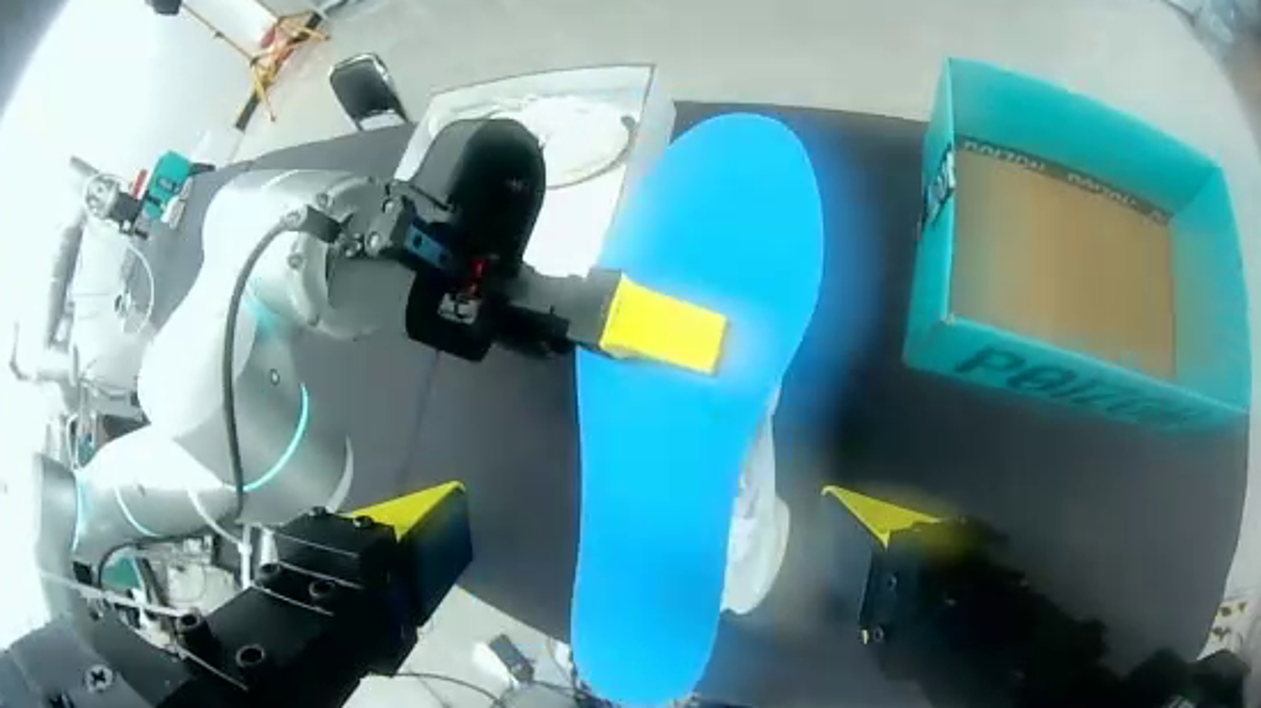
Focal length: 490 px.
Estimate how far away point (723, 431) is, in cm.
16.6
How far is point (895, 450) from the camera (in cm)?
42.7
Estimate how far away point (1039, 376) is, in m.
0.328
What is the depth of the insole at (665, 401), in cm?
18.2
